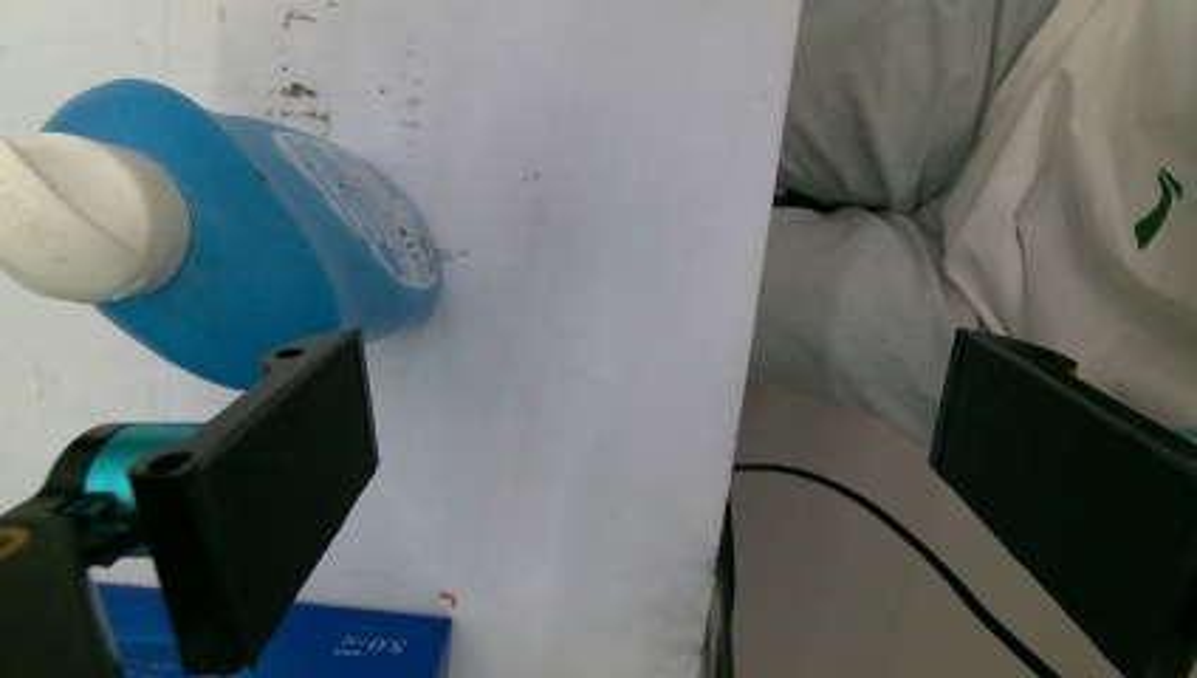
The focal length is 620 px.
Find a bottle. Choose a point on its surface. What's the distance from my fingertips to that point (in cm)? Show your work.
Where the fingertips would meet: pixel (651, 379), depth ~ 11.4 cm
Bottle: pixel (193, 218), depth ~ 13.6 cm
Ahead = object depth - fingertip depth = 13.6 - 11.4 = 2.2 cm
Right of the fingertips ~ -10.0 cm
Down from the fingertips ~ -3.4 cm
Total distance = sqrt(ahead**2 + right**2 + down**2) = sqrt(2.2**2 + (-10.0)**2 + (-3.4)**2) = 10.8 cm
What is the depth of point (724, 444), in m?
0.33
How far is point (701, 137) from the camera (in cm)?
30.5
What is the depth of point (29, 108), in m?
0.29
